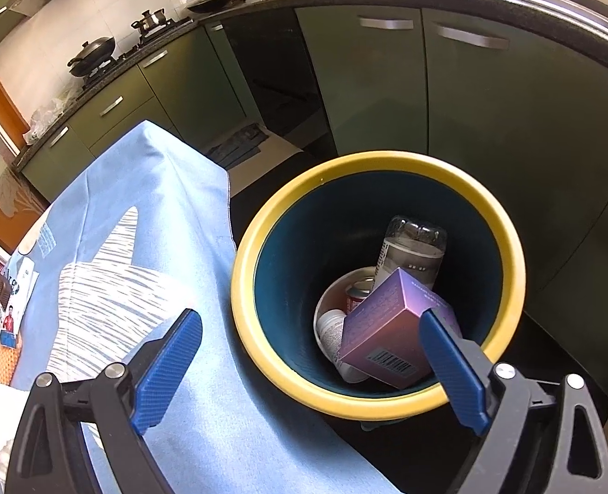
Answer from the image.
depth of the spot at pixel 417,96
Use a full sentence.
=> From where the picture was taken, the spot at pixel 417,96 is about 49 cm away.
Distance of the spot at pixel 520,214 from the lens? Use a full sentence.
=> The spot at pixel 520,214 has a depth from the camera of 45 cm.
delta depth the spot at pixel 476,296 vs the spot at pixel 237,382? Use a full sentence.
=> How much farther the spot at pixel 476,296 is than the spot at pixel 237,382 from the camera: 5 cm.
